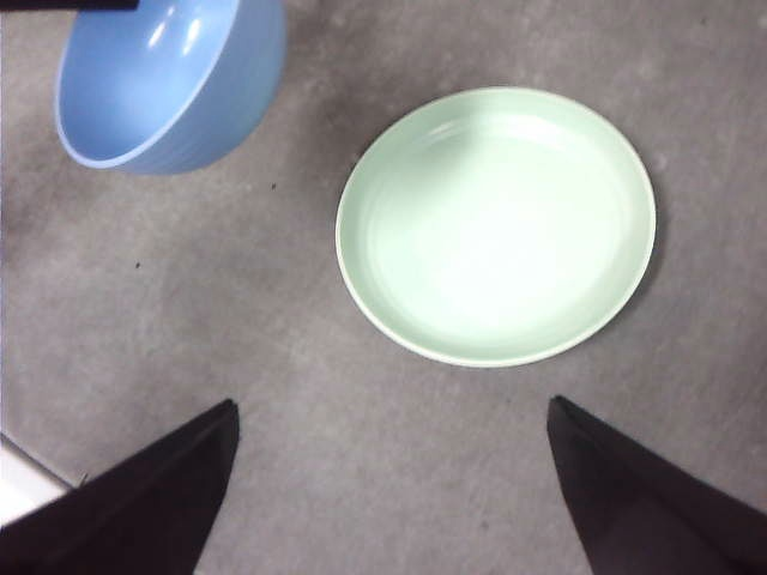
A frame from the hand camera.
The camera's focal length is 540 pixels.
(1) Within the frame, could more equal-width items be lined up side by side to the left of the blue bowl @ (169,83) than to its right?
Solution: no
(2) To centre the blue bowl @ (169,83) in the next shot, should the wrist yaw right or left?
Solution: left
